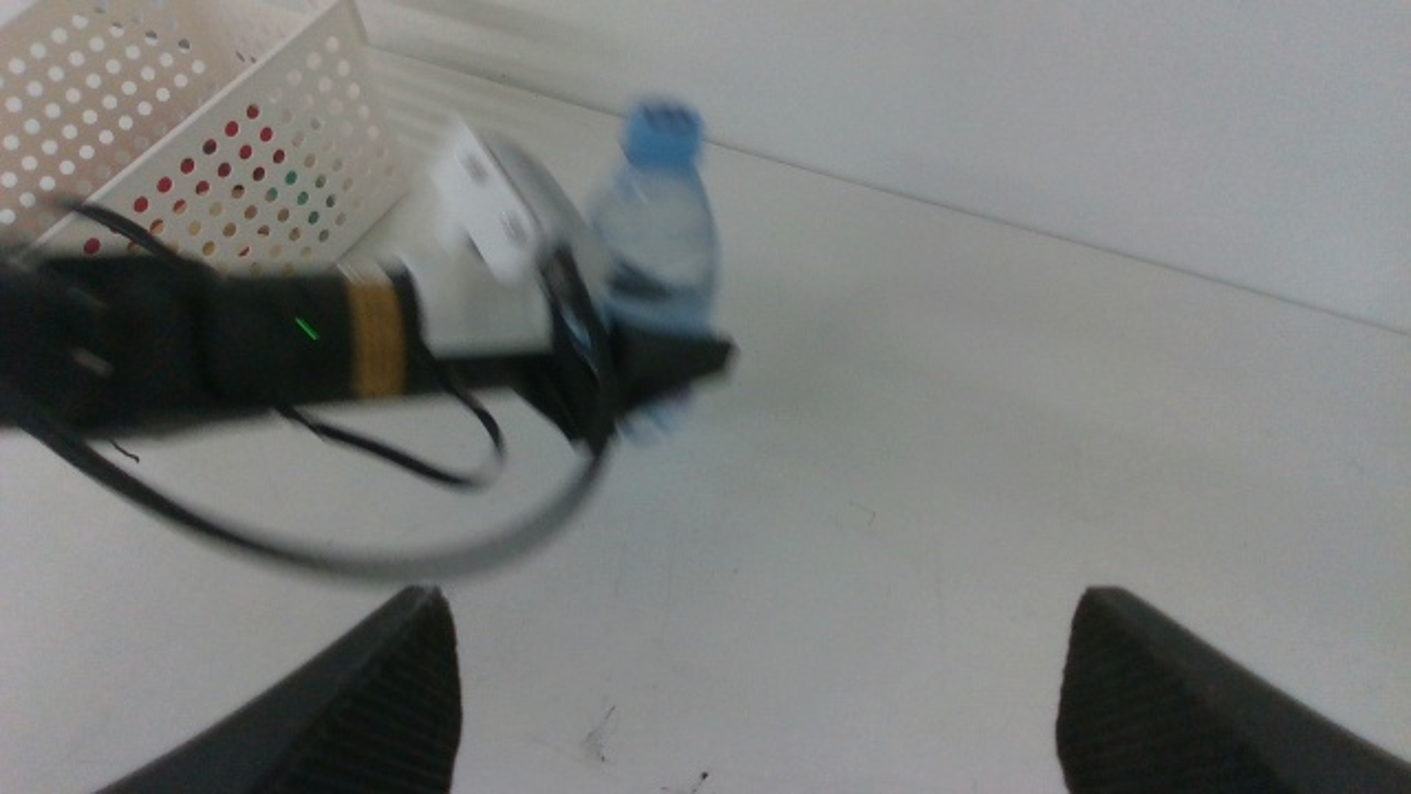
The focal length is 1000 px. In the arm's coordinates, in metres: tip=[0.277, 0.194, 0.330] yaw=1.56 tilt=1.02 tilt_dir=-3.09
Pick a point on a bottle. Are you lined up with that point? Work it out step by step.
Bottle: at (658, 232)
Going straight down, the gripper lands: below the picture
Gap right in the picture ≈ -0.045 m
Gap up in the picture ≈ 0.255 m
Picture right, in the arm's axes = (cos(yaw), sin(yaw)) = (cos(1.56), sin(1.56)) = (0.011, 1.000)
Picture up, in the arm's axes = (-sin(yaw), cos(yaw)) = (-1.000, 0.011)
Move = gap right * picture right + gap up * picture up = -0.045 * (0.011, 1.000) + 0.255 * (-1.000, 0.011) = (-0.255, -0.042) m
Target = tip + move = (0.277, 0.194) + (-0.255, -0.042) = (0.022, 0.152) m
Distance to move = sqrt((-0.255)^2 + (-0.042)^2) = 0.258 m
Lined up (within 0.02 m)? 0.258 >= 0.02, so no
